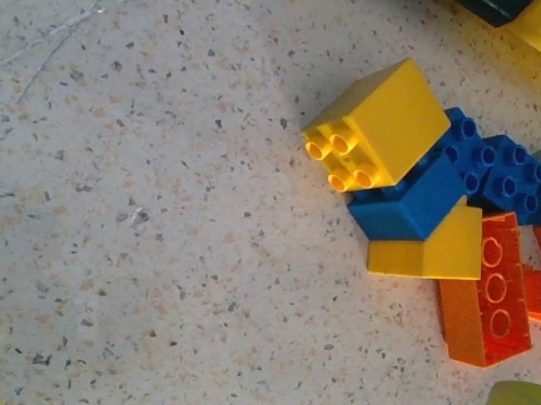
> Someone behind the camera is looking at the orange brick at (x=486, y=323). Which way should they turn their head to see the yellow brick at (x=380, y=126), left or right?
Left.
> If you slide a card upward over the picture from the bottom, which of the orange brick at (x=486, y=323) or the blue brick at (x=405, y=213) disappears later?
The blue brick.
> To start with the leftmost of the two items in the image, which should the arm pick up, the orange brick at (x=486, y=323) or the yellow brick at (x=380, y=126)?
The yellow brick.
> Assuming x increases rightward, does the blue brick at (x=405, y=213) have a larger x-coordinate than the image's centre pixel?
Yes.
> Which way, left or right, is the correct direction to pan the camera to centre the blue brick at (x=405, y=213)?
Right.
